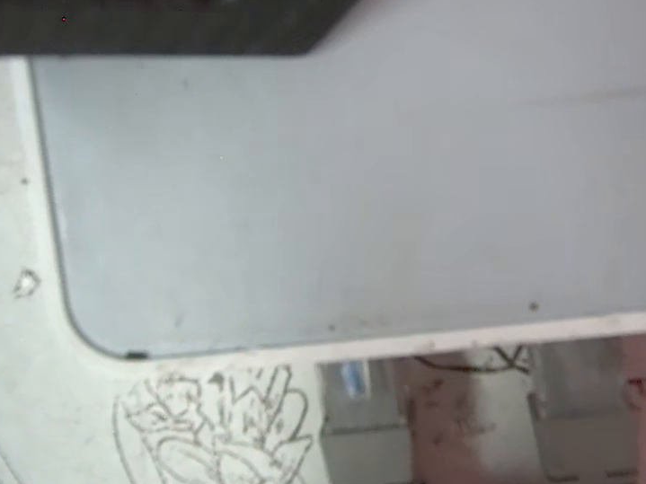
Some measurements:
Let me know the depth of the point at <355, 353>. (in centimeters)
Approximately 7.5 cm.
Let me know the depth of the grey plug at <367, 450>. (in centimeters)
Approximately 8.6 cm.
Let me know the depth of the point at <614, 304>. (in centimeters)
Approximately 6.9 cm.
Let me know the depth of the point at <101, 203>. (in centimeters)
Approximately 7.8 cm.
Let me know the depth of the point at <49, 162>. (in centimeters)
Approximately 7.8 cm.
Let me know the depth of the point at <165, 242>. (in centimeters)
Approximately 7.7 cm.
